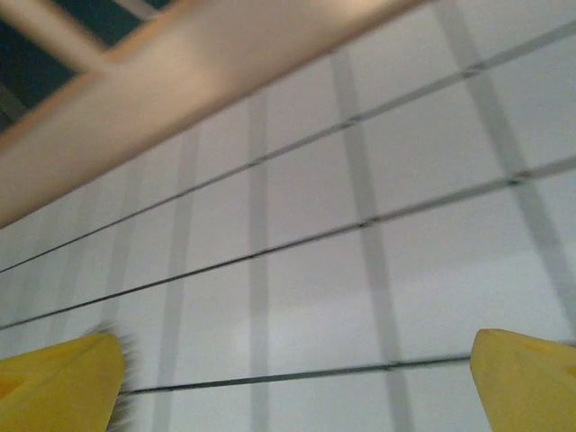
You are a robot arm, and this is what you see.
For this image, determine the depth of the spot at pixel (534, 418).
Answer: About 2.8 in.
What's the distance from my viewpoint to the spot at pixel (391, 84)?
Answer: About 12.1 in.
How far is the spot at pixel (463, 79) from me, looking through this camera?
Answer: About 10.7 in.
